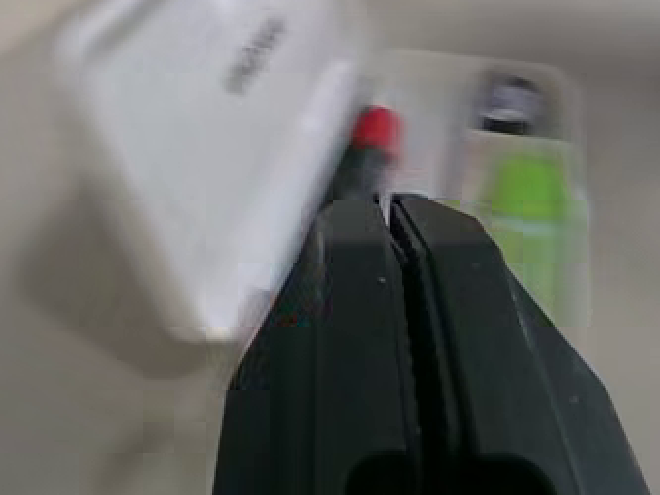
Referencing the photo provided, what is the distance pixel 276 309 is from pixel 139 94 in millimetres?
110

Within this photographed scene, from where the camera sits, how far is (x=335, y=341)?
6.7cm

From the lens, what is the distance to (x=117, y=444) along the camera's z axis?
0.618 feet

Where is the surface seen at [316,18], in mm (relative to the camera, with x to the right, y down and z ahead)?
(-5, -78, 262)

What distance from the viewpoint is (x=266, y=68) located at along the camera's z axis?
230 millimetres

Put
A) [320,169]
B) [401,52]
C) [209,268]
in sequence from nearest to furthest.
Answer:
1. [209,268]
2. [320,169]
3. [401,52]

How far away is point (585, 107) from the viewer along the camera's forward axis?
31.2cm

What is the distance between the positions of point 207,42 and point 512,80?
0.559 ft

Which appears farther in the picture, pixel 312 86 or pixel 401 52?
pixel 401 52

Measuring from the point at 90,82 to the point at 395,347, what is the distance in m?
0.109

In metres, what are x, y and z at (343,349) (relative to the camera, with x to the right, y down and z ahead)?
(0.001, 0.008, 0.066)

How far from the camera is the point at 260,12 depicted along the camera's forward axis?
226 mm

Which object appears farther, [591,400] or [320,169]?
[320,169]

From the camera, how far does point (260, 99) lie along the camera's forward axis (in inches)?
8.85

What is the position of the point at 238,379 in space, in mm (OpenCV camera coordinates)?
(-8, 11, 68)

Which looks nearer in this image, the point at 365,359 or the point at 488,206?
the point at 365,359

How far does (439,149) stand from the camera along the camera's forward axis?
0.941 feet

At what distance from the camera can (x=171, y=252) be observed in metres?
0.179

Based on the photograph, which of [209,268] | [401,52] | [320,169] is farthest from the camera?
[401,52]

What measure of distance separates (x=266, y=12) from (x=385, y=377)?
186mm

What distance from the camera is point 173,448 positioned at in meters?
0.189

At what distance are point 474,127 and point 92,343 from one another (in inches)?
6.44
